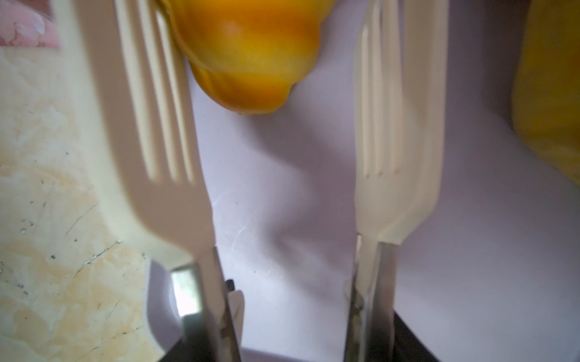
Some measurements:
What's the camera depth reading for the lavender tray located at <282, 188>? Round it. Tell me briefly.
Roughly 11cm from the viewpoint.
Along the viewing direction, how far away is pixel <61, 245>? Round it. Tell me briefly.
I'd say 13cm.
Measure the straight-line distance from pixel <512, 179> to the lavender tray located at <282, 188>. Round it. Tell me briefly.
Best guess: 12cm.
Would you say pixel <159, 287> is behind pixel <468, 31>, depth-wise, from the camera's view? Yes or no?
Yes
